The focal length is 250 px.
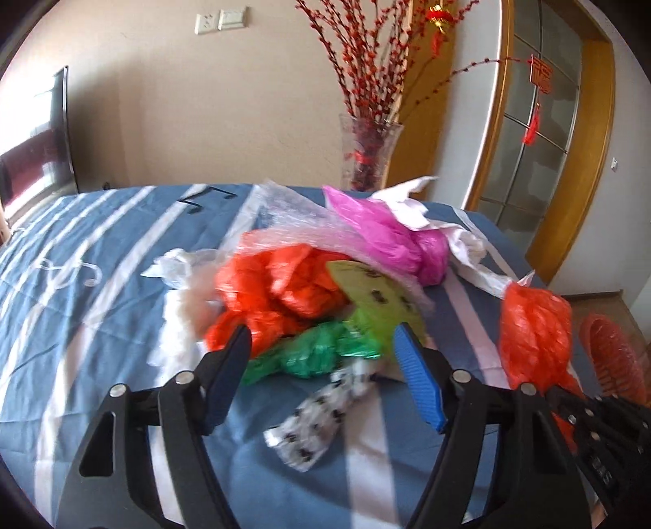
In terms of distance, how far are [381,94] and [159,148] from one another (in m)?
0.789

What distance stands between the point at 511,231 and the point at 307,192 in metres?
1.517

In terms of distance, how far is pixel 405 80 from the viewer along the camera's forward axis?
1.900 feet

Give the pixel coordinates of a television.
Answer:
[36,142]

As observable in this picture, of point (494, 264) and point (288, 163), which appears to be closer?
point (494, 264)

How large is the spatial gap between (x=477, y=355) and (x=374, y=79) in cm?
44.0

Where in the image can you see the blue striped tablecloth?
(81, 293)

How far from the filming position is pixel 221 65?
541 millimetres

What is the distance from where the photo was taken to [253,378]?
15.1cm

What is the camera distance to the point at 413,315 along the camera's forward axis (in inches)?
6.64

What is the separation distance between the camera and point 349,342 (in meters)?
0.160

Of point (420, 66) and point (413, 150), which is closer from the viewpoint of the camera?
point (420, 66)

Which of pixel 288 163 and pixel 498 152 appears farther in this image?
pixel 498 152

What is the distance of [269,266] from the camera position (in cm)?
20.0

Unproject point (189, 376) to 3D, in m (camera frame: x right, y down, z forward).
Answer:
(-0.042, 0.035, 0.065)

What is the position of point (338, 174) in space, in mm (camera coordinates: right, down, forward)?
(51, -310, 810)

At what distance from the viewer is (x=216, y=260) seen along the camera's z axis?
0.245 m

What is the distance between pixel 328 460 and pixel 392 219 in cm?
19.2

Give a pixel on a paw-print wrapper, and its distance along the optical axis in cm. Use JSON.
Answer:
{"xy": [321, 414], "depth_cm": 13.7}

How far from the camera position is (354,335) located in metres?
0.162
